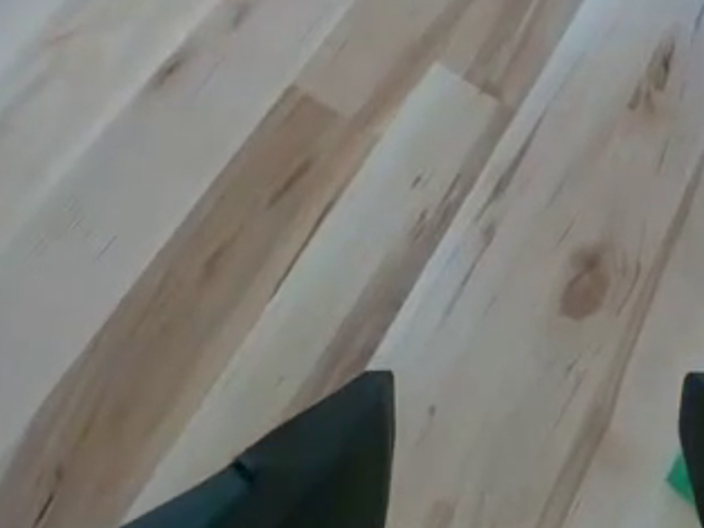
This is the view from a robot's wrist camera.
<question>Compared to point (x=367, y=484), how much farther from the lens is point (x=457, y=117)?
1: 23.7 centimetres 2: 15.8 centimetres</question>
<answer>1</answer>
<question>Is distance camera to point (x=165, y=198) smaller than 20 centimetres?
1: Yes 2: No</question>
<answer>2</answer>
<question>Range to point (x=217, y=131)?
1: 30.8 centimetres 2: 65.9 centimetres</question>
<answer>1</answer>
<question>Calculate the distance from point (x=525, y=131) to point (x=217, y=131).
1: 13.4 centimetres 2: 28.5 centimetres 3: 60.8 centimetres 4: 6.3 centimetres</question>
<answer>1</answer>
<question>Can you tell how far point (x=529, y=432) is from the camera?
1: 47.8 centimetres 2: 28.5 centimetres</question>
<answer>2</answer>
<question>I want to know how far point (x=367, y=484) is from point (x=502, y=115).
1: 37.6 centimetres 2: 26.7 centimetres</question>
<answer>2</answer>
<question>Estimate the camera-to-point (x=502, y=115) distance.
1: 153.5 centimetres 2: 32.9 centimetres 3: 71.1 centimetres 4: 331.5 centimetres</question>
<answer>2</answer>
